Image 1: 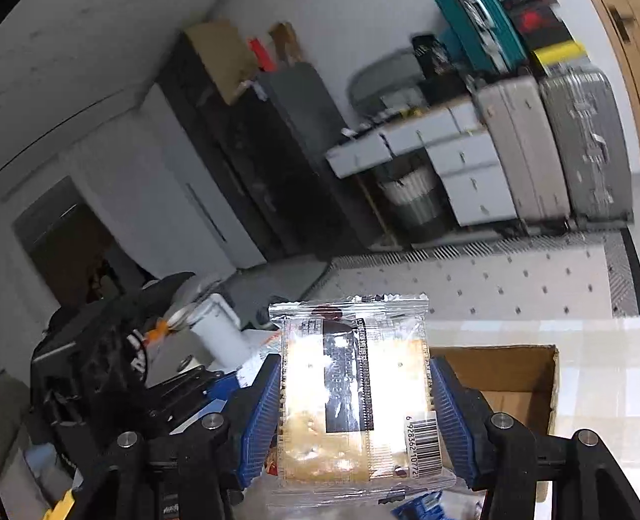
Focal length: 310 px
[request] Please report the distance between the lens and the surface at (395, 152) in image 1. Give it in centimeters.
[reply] 166.2 cm
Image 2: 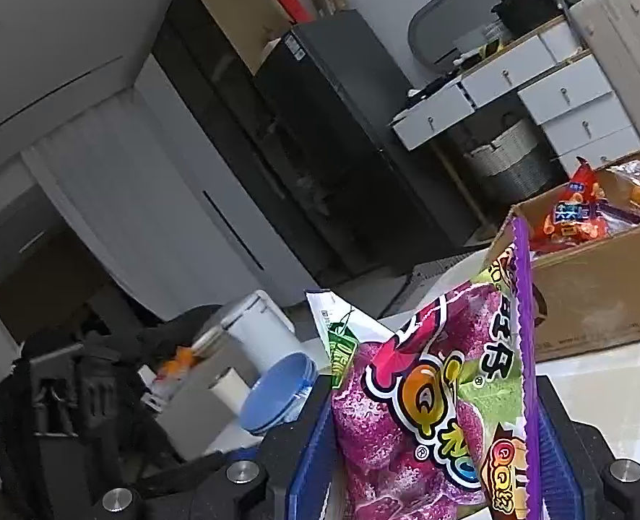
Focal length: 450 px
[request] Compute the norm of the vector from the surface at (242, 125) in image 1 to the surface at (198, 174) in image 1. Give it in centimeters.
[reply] 110.1 cm
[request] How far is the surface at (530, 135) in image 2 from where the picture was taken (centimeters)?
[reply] 180.9 cm
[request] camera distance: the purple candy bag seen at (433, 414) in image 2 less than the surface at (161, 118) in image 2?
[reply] yes
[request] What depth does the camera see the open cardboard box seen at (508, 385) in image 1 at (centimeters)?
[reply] 34.1 cm
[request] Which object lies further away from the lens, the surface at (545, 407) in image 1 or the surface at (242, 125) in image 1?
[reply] the surface at (242, 125) in image 1
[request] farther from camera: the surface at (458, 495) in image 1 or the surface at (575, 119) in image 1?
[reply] the surface at (575, 119) in image 1
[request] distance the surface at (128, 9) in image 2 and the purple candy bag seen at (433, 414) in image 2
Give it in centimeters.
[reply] 342.9 cm
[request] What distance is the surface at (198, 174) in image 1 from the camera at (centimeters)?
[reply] 309.8 cm
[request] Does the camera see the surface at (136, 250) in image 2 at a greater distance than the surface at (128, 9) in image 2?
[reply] yes
